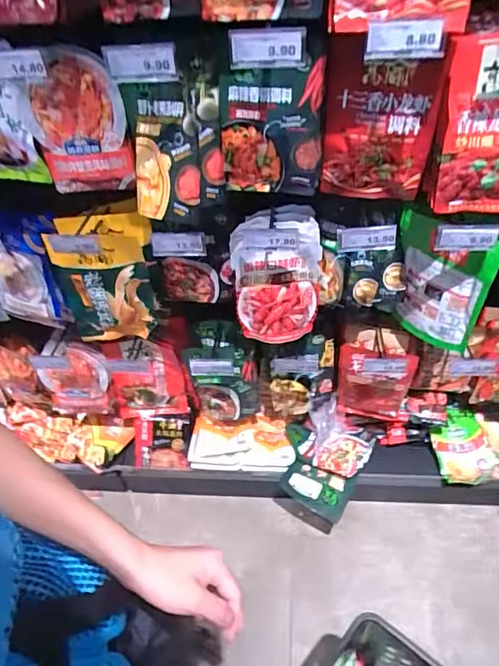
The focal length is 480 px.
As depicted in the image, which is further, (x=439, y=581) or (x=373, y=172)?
(x=439, y=581)

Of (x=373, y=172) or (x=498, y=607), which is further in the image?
(x=498, y=607)

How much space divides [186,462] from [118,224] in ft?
2.353

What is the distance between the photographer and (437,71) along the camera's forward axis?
0.749 meters

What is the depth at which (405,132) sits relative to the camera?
32.66 inches

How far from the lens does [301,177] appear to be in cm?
87.8

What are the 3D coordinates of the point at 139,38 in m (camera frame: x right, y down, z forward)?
(-0.166, -0.443, 0.717)

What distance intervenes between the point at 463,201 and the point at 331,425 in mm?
772

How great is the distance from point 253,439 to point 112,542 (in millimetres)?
968

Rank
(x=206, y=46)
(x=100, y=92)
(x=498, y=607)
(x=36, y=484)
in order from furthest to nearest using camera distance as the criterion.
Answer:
(x=498, y=607) → (x=100, y=92) → (x=206, y=46) → (x=36, y=484)

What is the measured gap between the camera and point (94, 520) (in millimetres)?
433

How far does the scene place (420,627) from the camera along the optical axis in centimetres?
121.4

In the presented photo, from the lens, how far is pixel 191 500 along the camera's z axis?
1.485 meters

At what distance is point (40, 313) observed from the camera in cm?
110.6

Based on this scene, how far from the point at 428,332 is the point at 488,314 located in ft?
0.989

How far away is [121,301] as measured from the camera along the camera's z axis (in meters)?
1.072

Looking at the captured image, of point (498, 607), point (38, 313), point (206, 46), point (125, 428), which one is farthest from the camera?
point (125, 428)

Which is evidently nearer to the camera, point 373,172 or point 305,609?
point 373,172

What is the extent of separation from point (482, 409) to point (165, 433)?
3.229 ft

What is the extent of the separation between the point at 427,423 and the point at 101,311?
0.935m

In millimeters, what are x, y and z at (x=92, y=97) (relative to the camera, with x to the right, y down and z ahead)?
(-289, -434, 875)

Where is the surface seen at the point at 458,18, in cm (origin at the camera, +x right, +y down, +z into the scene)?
(29.5, -44.3, 67.1)

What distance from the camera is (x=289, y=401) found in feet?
4.346
